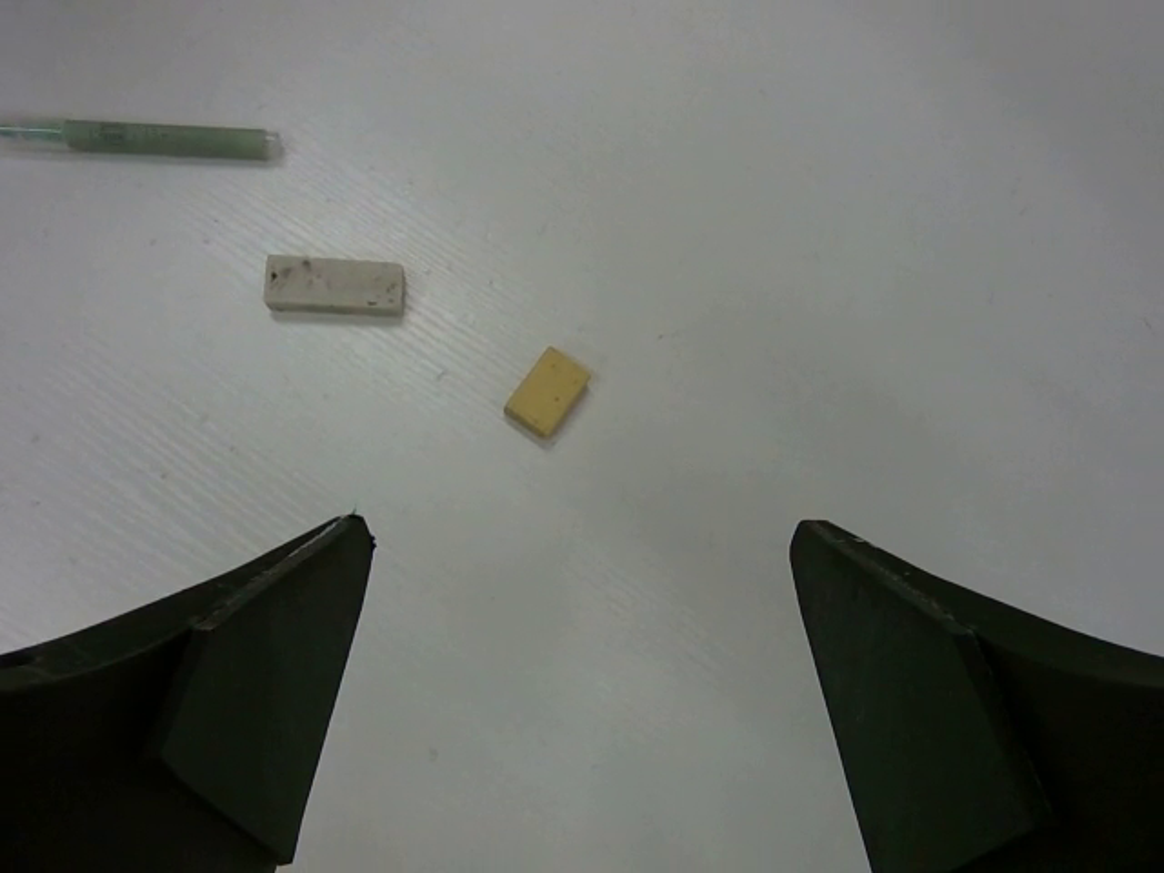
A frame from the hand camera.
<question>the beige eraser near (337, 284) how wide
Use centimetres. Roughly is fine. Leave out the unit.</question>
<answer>2</answer>
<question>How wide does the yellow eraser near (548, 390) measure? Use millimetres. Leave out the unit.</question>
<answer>24</answer>
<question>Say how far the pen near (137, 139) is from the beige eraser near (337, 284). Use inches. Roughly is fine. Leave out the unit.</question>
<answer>4</answer>
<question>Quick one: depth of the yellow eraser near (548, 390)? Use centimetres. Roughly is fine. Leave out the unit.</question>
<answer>29</answer>
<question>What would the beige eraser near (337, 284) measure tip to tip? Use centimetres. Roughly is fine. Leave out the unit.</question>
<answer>5</answer>
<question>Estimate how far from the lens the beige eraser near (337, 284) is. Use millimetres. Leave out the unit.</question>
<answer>286</answer>
